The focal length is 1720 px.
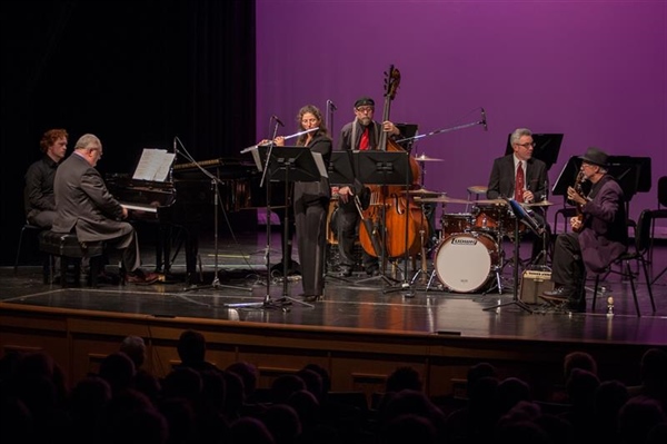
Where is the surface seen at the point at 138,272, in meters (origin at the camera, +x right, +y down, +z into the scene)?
(-1.87, 0.48, 16.57)

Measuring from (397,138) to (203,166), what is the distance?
13.0 ft

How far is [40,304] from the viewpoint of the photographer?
1379 cm

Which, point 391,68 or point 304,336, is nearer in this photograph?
point 304,336

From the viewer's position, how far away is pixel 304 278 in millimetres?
14561

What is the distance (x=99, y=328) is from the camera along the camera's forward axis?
12519mm

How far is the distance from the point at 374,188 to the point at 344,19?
8.35 meters

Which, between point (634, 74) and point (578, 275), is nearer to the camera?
point (578, 275)

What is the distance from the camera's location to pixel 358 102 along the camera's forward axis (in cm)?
1744

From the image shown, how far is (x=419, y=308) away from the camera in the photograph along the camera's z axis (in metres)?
14.2

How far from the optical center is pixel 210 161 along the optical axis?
611 inches

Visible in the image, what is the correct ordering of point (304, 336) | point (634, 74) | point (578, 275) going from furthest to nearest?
point (634, 74)
point (578, 275)
point (304, 336)

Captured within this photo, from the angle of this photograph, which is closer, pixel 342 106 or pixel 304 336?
pixel 304 336

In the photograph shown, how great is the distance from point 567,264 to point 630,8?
31.3ft

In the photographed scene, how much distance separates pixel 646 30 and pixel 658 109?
1.06 metres

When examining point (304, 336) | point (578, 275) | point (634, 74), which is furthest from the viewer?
point (634, 74)

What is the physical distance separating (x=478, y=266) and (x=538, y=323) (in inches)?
110

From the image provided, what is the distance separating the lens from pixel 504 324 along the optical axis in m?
12.8

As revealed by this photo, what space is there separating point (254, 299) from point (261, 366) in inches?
112

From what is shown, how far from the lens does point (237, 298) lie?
14824 millimetres

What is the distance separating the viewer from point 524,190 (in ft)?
54.7

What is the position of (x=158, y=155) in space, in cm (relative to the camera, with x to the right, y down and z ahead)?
(-168, -64, 1655)

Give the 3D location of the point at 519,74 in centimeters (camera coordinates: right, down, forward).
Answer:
(257, -204, 2378)
